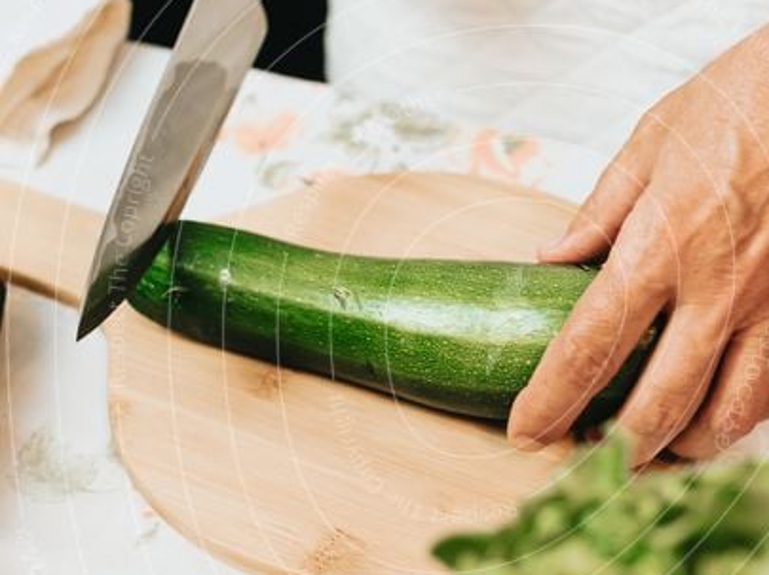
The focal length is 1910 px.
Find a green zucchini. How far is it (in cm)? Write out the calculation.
Position in the image: (373, 317)
Edge pixels: (141, 279), (642, 359)
Apparent span = √((642 − 141)² + (359 − 279)²) = 507 px
Real span ≈ 20.0 cm
Distance = focal length × real span ÷ apparent span = 1910 × 20.0 ÷ 507 = 75.3 cm
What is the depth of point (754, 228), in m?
0.70
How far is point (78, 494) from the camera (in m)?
0.74
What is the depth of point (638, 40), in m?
0.89
